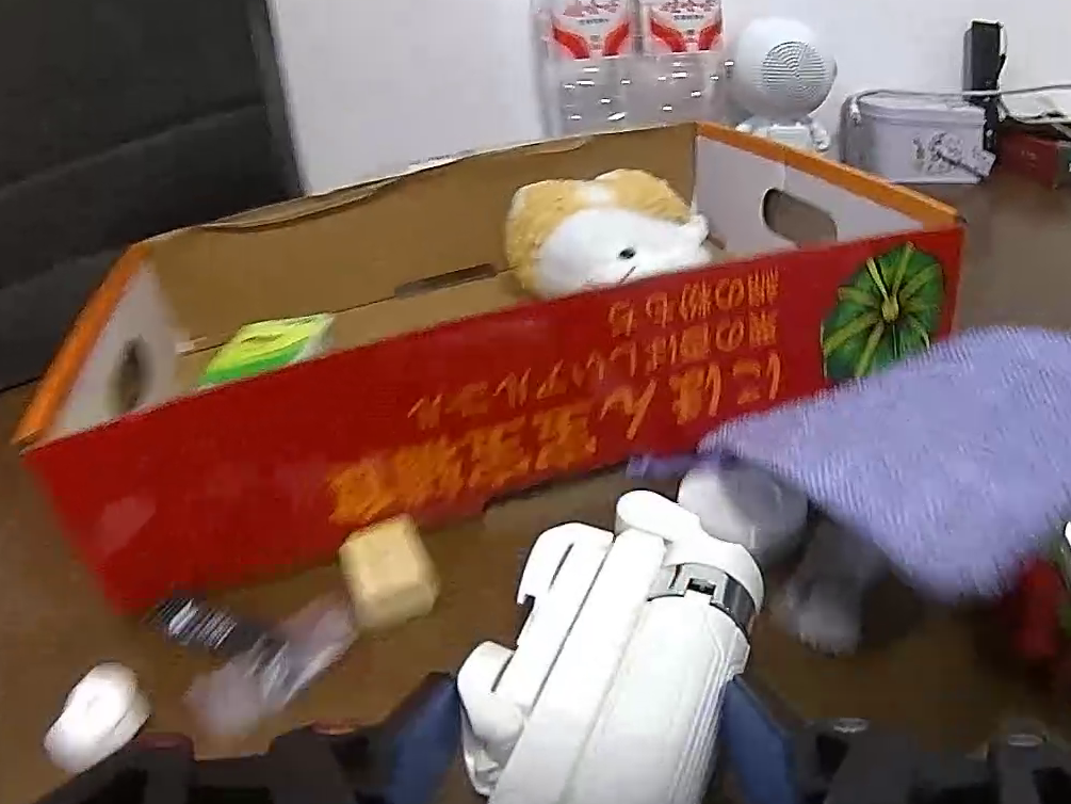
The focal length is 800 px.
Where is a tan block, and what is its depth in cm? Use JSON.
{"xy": [388, 575], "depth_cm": 21.8}
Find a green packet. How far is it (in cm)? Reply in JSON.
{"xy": [270, 343], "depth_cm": 33.5}
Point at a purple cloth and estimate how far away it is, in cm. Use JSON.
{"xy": [951, 441], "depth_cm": 17.3}
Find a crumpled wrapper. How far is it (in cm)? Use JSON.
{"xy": [258, 653], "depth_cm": 20.5}
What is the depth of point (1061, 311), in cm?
35.4
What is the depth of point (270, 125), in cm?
38.2
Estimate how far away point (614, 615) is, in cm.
15.3
